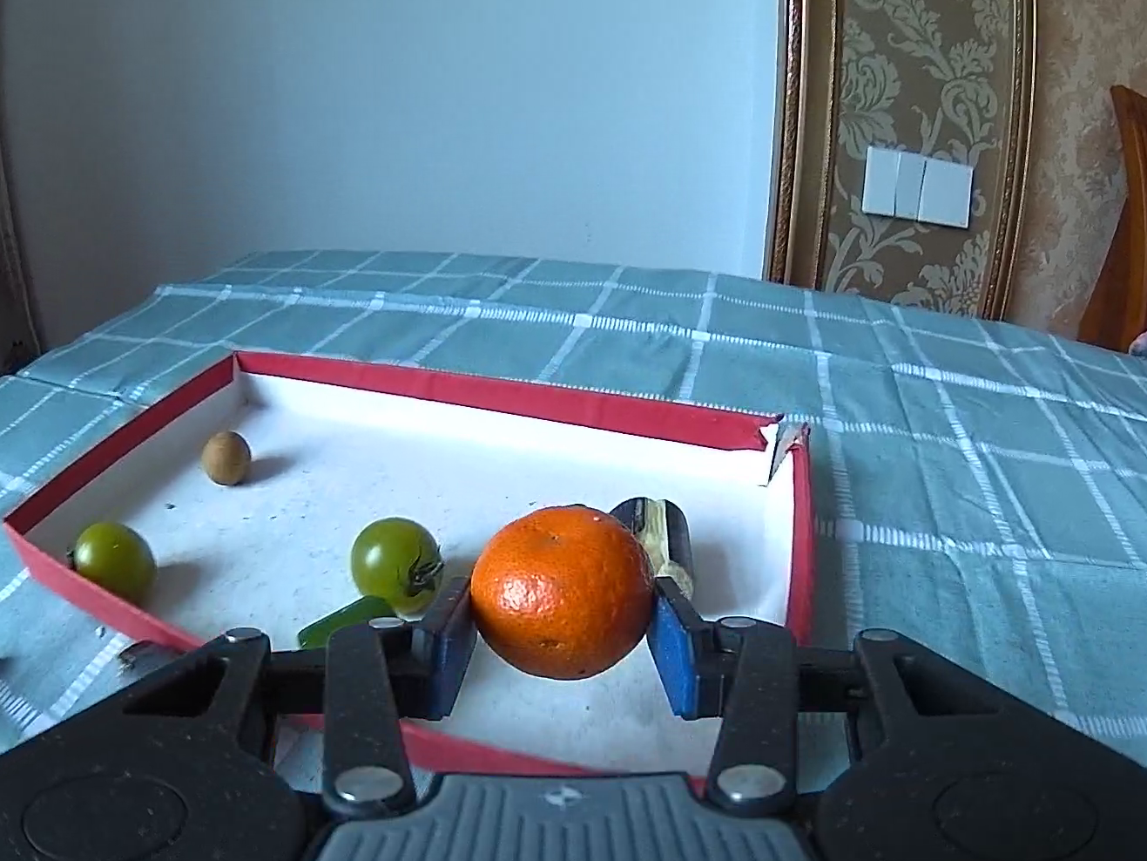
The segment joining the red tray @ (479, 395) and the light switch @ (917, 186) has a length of 722 millimetres.
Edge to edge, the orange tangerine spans 38 millimetres.
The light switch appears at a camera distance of 728 millimetres.
